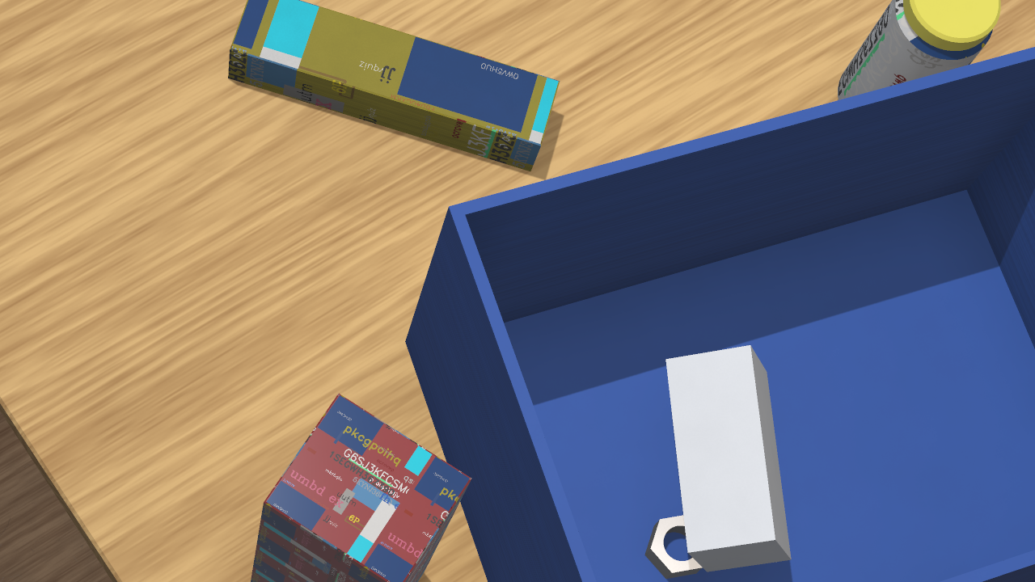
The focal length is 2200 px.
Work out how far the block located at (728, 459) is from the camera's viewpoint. 1.23 m
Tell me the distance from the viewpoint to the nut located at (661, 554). 1.27 m
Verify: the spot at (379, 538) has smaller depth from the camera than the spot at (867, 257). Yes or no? yes
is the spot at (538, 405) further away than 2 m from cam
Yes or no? no
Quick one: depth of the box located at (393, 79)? 1.32 m
